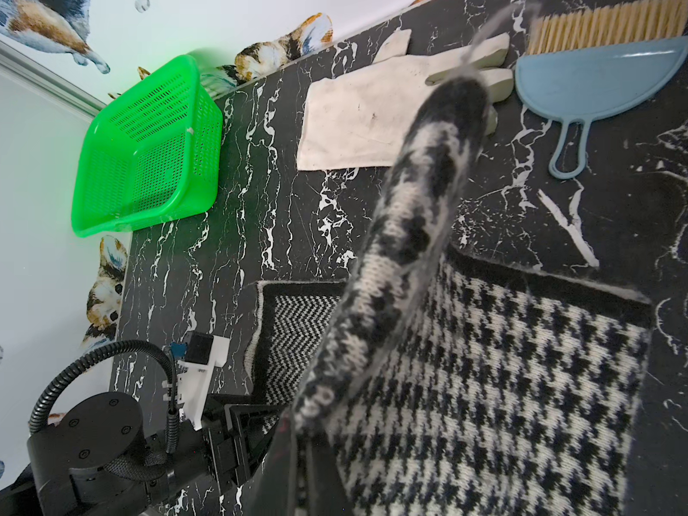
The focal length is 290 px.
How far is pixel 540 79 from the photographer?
32.7 cm

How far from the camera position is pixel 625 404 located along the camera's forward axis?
10.09 inches

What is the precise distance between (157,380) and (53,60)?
0.60 m

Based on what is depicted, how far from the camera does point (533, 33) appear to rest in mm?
341

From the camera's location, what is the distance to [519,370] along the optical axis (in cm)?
27.2

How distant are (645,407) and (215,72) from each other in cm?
70.4

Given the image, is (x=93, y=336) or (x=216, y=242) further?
(x=93, y=336)

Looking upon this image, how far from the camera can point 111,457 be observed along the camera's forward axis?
178 mm

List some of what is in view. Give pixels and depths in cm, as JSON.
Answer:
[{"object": "brush", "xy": [605, 19], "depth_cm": 31.5}, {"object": "pale blue dustpan", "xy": [597, 85], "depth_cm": 31.0}]

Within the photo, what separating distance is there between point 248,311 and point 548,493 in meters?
0.37

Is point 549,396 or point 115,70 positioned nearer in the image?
point 549,396

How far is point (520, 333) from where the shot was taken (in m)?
0.28

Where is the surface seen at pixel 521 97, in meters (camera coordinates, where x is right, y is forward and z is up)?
(0.181, 0.332, 0.155)

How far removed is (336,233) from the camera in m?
0.40

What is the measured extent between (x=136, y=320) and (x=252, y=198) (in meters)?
0.35

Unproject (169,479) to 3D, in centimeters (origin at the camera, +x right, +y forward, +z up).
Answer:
(-15.4, 23.2, -18.2)

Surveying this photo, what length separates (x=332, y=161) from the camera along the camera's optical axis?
41.5cm

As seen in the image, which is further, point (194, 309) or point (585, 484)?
point (194, 309)
